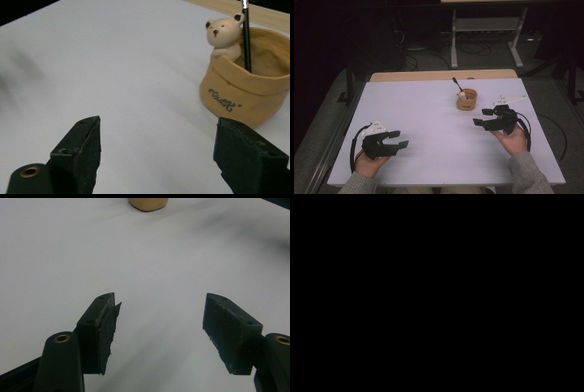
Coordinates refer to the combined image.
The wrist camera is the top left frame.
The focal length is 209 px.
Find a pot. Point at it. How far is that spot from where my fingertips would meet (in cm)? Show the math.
Where the fingertips would meet: pixel (154, 127), depth ~ 11.2 cm
Pot: pixel (253, 80), depth ~ 16.8 cm
Ahead = object depth - fingertip depth = 16.8 - 11.2 = 5.6 cm
Right of the fingertips ~ 8.5 cm
Down from the fingertips ~ -3.5 cm
Total distance = sqrt(ahead**2 + right**2 + down**2) = sqrt(5.6**2 + 8.5**2 + (-3.5)**2) = 10.8 cm
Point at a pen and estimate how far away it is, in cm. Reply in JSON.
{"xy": [245, 33], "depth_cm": 19.1}
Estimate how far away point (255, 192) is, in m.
0.070
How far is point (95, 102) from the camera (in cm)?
28.1
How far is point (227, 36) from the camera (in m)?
0.171
